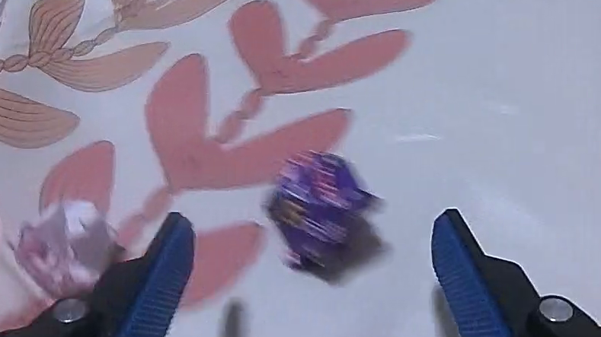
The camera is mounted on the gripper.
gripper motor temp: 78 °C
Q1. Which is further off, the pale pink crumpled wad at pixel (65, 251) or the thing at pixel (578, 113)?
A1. the thing at pixel (578, 113)

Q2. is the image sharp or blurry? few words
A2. Fairly blurry

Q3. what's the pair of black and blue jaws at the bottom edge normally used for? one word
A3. Gripping

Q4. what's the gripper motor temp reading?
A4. The gripper motor is reading 78 °C.

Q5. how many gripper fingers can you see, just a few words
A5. Two fingers

